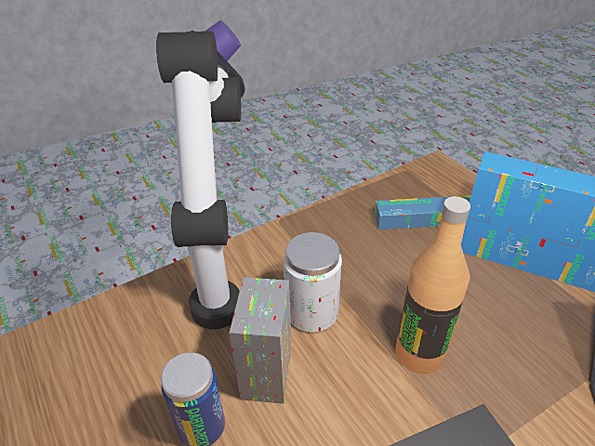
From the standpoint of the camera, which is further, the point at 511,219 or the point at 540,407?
the point at 511,219

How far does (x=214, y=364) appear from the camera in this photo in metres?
0.780

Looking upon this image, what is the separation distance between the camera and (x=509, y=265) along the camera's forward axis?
36.42 inches

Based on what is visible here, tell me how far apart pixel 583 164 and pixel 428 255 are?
2.494m

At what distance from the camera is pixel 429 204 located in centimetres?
100.5

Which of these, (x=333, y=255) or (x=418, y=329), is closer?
(x=418, y=329)

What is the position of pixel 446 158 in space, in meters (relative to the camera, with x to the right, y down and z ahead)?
(0.354, -0.153, 1.194)

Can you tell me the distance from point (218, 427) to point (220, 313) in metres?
0.189

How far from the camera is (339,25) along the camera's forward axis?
3267 millimetres

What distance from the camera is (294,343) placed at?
2.650 ft

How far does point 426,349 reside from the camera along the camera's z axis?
72.2cm

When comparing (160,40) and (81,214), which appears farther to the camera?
(81,214)

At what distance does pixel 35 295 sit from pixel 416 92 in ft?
8.363

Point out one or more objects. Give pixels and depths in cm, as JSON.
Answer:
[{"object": "box", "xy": [262, 339], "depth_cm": 62.9}]

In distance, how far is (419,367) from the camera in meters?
0.753

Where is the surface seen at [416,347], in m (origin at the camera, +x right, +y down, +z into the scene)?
(0.172, 0.181, 0.728)

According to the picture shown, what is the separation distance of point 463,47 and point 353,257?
11.207 feet

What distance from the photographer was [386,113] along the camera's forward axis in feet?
10.297
